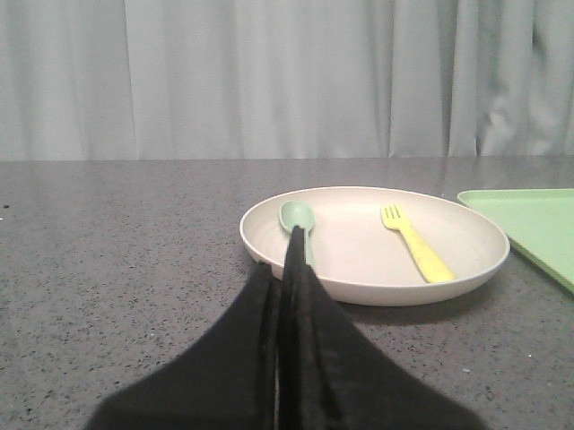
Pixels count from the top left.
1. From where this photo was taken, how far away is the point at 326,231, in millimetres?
440mm
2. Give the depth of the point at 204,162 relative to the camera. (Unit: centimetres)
75.0cm
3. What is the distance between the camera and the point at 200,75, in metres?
0.728m
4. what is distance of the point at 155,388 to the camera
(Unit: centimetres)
6.3cm
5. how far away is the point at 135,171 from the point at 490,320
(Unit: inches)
21.8in
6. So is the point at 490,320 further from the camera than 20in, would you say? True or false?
False
